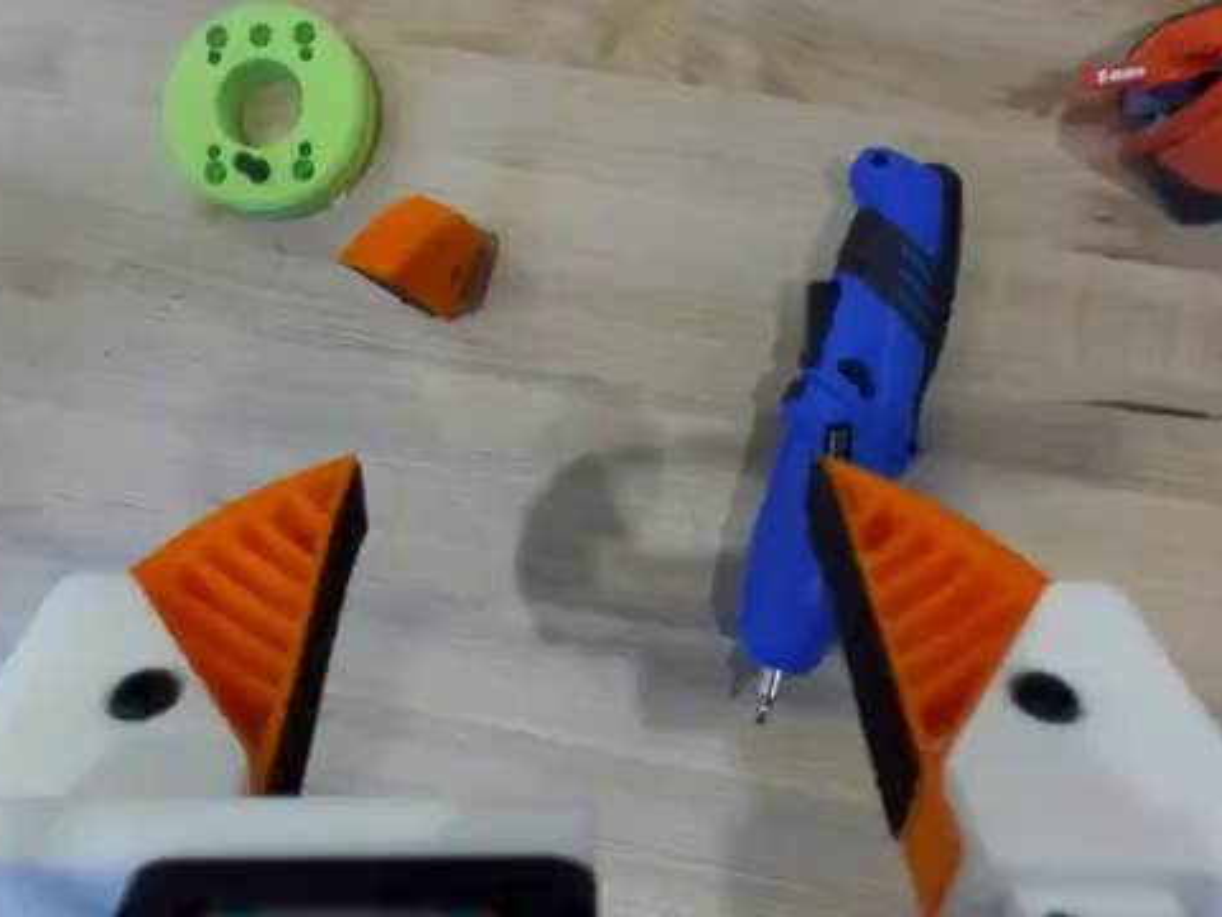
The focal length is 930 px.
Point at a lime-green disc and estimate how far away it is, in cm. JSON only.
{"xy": [258, 47], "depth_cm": 38.9}
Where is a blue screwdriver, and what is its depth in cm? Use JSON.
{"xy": [882, 306], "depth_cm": 34.8}
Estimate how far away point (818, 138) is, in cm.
38.8
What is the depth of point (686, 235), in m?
0.393
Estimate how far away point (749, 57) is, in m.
0.391
